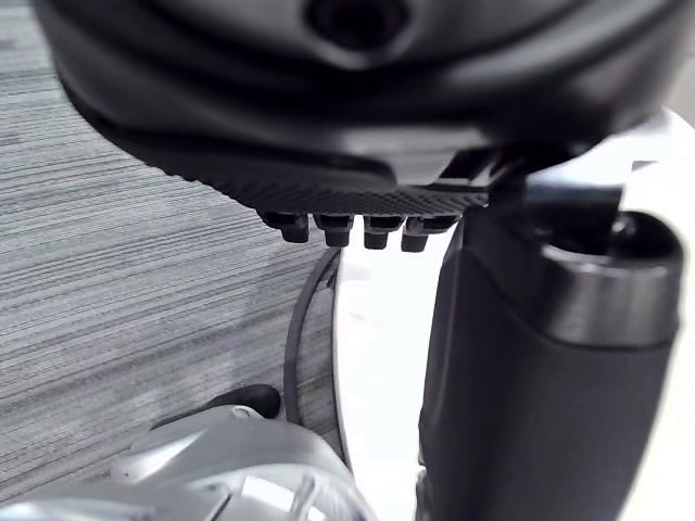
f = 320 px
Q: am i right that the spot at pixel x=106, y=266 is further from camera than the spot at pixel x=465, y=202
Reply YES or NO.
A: YES
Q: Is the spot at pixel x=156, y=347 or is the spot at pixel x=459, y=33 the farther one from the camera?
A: the spot at pixel x=156, y=347
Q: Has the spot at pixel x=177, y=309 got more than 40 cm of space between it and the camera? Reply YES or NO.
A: YES
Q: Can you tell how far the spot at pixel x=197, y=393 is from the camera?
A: 58.9 cm
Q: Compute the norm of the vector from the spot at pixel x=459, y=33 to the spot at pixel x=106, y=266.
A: 73.8 cm
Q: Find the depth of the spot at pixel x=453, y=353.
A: 6.1 cm
